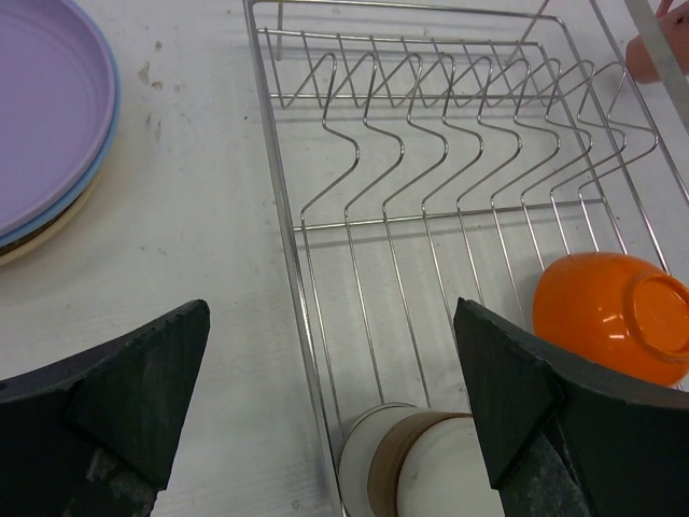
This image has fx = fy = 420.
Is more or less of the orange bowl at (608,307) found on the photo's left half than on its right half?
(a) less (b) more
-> a
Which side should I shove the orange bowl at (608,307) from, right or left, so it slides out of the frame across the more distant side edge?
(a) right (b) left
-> a
